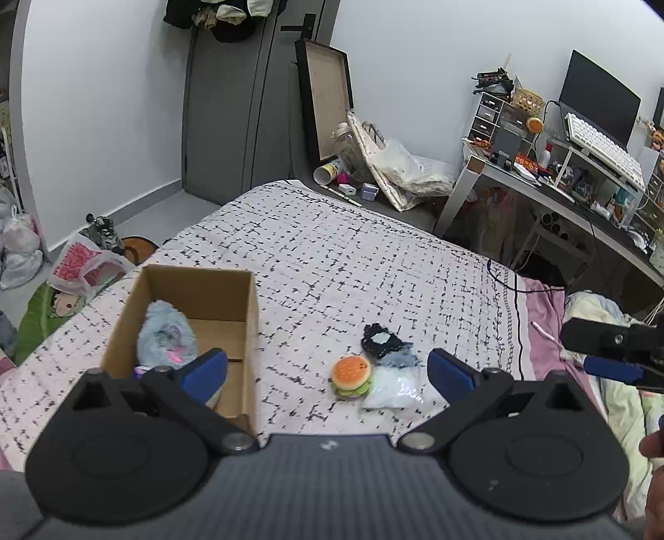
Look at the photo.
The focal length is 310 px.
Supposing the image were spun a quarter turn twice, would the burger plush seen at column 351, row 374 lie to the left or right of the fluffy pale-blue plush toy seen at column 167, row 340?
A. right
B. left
B
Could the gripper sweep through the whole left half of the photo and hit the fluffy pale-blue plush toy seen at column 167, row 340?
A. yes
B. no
A
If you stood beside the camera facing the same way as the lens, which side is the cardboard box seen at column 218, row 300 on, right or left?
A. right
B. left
B
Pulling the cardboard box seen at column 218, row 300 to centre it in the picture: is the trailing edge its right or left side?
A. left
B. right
A
